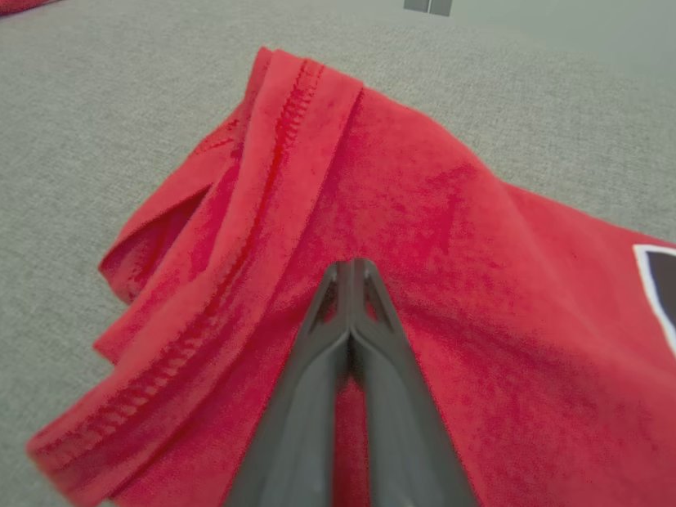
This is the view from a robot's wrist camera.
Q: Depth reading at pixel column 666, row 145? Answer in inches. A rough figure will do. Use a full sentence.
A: The photo places pixel column 666, row 145 at a depth of 8 inches.
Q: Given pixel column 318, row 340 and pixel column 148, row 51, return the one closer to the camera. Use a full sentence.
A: Depth-wise, of pixel column 318, row 340 and pixel column 148, row 51, the nearer is pixel column 318, row 340.
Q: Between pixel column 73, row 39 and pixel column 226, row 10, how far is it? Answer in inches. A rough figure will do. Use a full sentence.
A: The segment joining pixel column 226, row 10 and pixel column 73, row 39 has a length of 5 inches.
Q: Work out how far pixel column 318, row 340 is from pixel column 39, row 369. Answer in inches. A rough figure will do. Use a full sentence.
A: The distance from pixel column 318, row 340 to pixel column 39, row 369 is 4 inches.
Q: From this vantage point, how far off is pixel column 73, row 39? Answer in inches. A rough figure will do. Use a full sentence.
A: From where the picture was taken, pixel column 73, row 39 is about 11 inches away.
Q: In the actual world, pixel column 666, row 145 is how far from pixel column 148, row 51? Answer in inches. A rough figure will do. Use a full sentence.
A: Taking depth into account, pixel column 666, row 145 and pixel column 148, row 51 are 12 inches apart.
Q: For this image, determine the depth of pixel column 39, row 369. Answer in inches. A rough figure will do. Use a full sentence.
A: From the lens, pixel column 39, row 369 is about 5 inches away.
